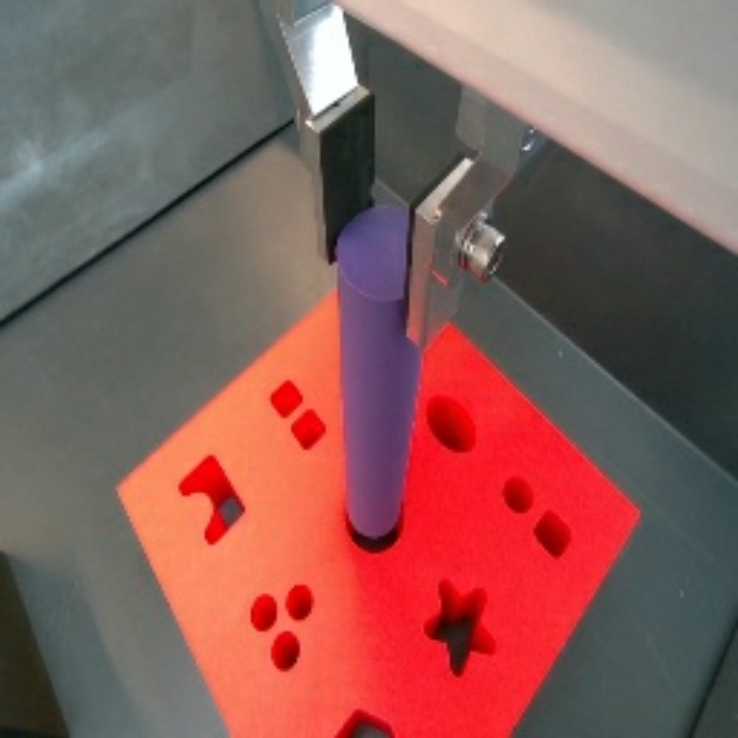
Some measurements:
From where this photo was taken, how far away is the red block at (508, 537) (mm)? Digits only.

261

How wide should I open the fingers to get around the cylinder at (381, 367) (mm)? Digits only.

30

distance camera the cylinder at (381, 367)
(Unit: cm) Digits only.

16.0

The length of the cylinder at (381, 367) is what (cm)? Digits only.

14.5

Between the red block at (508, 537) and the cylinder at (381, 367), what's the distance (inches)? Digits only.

5.8

